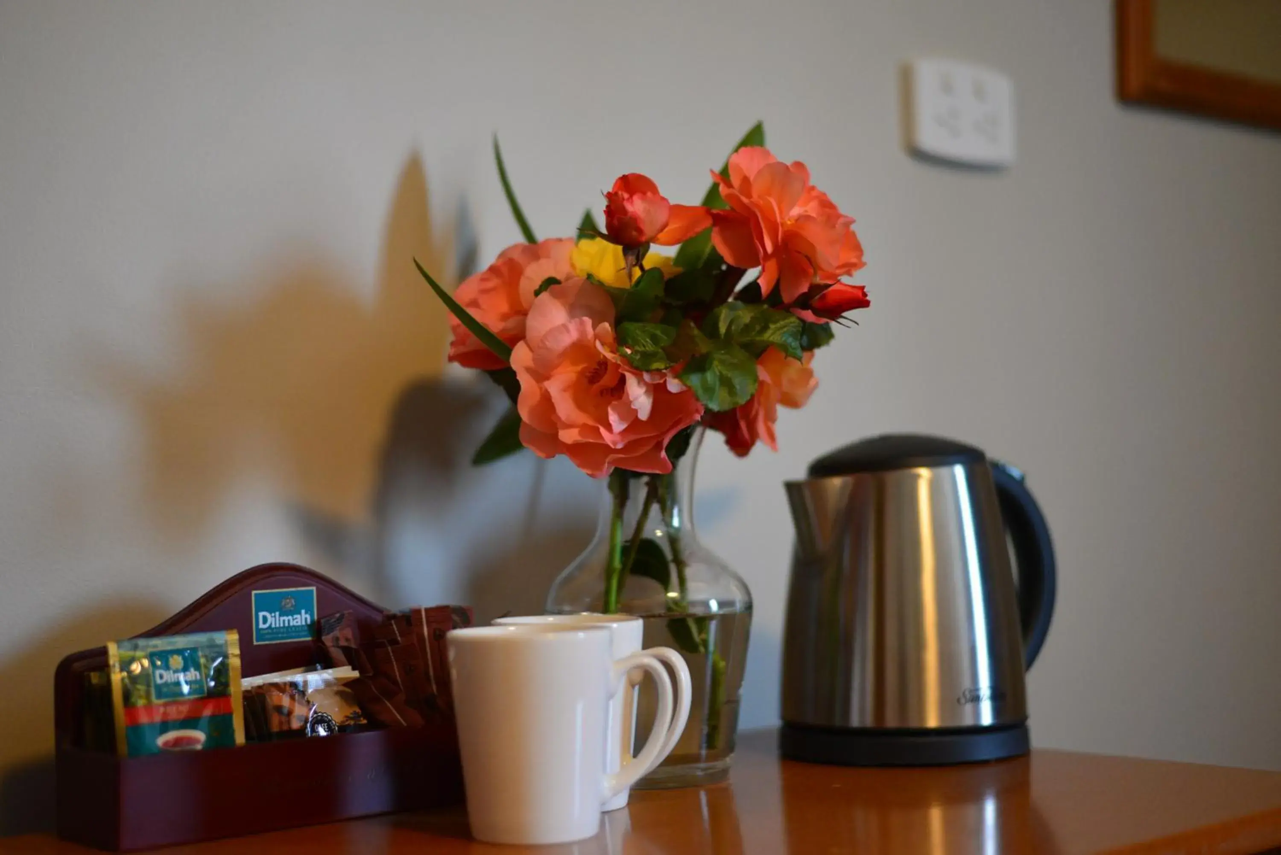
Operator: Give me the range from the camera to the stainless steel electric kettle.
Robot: ~1.126 m
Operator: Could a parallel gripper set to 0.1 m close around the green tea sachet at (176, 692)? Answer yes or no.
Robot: yes
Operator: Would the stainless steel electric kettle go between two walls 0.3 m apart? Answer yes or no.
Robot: yes
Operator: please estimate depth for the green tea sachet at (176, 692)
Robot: ~0.941 m
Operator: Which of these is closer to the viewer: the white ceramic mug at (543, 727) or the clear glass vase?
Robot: the white ceramic mug
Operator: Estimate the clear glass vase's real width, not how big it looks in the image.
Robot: ~0.114 m
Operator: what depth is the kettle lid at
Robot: ~1.144 m
